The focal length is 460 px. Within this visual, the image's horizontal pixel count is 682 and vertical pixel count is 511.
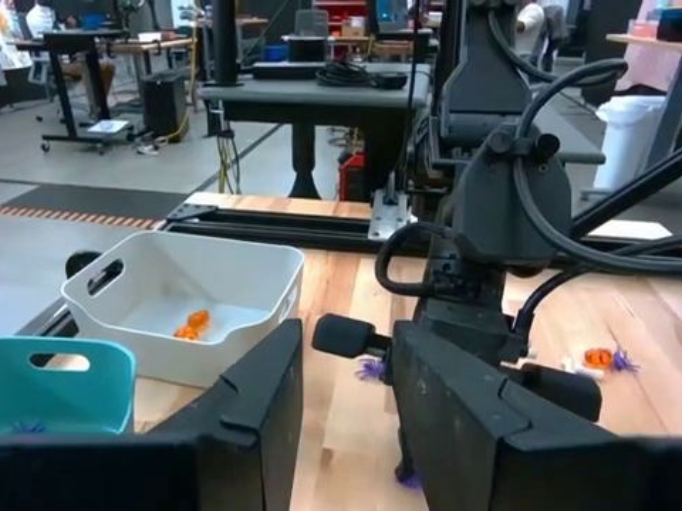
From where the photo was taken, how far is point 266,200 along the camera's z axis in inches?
30.08

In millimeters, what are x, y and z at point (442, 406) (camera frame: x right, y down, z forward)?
(17, 25, 77)

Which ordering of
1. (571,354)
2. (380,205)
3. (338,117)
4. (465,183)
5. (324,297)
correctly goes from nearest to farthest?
1. (465,183)
2. (571,354)
3. (324,297)
4. (380,205)
5. (338,117)

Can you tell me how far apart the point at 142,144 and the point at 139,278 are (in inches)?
156.11

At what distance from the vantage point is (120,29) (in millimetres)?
3814

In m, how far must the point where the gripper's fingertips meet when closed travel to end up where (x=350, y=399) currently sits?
0.301

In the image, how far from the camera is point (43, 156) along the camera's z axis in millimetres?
3716

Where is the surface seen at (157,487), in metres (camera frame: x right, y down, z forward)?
(-0.014, 0.018, 0.035)

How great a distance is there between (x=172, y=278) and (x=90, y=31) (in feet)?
13.333

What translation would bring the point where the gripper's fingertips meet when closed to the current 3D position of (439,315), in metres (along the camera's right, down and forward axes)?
(0.056, 0.016, 0.169)

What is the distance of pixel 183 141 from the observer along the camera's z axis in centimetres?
414.2

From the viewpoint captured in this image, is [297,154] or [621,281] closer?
[621,281]

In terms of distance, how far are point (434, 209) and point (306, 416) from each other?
331 mm

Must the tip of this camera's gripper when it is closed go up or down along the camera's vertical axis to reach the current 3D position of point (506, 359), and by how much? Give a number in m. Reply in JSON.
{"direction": "down", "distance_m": 0.038}

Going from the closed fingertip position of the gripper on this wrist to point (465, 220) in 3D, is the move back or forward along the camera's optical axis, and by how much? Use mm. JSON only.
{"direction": "forward", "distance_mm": 142}

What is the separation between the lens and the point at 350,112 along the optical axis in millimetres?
900

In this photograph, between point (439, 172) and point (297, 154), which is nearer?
point (439, 172)

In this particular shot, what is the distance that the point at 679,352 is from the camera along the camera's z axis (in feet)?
1.528

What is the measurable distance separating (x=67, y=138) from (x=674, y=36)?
4.331 meters

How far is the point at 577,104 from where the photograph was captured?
4859 millimetres

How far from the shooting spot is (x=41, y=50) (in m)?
3.572

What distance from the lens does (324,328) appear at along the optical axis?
1.103 ft

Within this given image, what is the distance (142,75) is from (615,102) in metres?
3.732

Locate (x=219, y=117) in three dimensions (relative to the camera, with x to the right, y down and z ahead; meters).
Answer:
(-0.270, -0.307, 1.006)

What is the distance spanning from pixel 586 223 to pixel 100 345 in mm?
548

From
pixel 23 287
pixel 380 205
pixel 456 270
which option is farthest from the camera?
pixel 23 287

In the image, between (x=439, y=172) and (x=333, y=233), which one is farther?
(x=333, y=233)
